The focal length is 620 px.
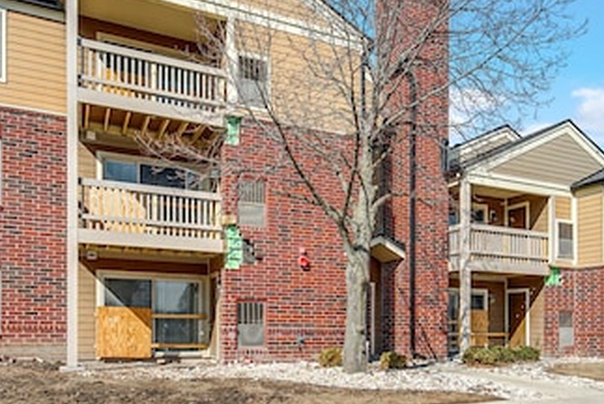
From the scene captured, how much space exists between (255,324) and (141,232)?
343cm

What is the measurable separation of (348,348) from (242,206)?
4428 mm

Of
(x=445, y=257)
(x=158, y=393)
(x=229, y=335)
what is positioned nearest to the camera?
(x=158, y=393)

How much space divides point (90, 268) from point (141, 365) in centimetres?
283

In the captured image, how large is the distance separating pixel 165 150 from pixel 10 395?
759 cm

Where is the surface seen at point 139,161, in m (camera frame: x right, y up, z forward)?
(-4.21, 1.02, 16.54)

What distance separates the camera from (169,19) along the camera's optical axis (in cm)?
1642

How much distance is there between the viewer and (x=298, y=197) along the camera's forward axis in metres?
15.7

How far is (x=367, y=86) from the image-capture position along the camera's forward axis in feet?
50.4

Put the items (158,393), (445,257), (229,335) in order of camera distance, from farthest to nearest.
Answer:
1. (445,257)
2. (229,335)
3. (158,393)

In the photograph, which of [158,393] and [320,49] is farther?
[320,49]

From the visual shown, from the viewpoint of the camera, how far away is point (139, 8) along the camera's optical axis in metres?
15.8

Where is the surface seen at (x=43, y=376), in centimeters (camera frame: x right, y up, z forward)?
(-484, -330, 1179)

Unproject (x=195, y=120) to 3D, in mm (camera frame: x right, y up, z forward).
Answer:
(-2525, 1921, 15177)

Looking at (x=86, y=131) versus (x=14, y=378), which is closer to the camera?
(x=14, y=378)

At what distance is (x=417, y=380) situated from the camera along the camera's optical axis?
40.4 feet

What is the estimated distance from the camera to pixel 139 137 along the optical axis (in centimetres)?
1557

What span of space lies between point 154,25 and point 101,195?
16.4 feet

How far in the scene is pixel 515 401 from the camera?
33.1 ft

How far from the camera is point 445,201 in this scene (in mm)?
17203

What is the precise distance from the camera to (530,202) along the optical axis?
21122 mm

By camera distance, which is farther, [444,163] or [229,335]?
[444,163]

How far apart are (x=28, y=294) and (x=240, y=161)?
5.82m
